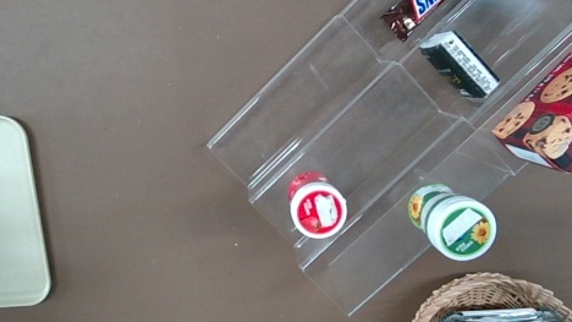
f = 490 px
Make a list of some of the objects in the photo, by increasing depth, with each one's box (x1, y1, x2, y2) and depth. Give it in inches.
- white cup with red label: [288, 171, 347, 239]; 16.7 in
- chocolate bar: [419, 32, 500, 98]; 18.0 in

